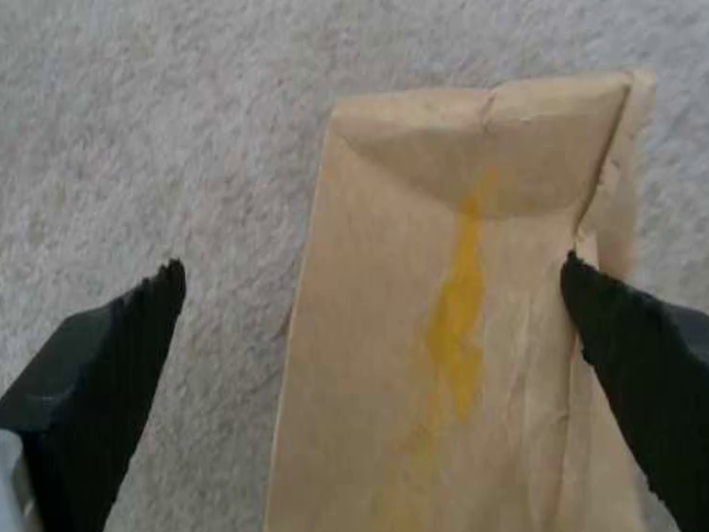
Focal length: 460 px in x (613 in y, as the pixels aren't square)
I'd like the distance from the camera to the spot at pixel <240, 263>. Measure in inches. 8.2 inches
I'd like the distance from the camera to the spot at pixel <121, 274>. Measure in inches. 8.5 inches
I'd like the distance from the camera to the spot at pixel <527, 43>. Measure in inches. 9.8 inches
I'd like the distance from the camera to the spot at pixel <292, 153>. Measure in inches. 9.3 inches
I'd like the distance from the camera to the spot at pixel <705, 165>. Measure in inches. 7.8 inches
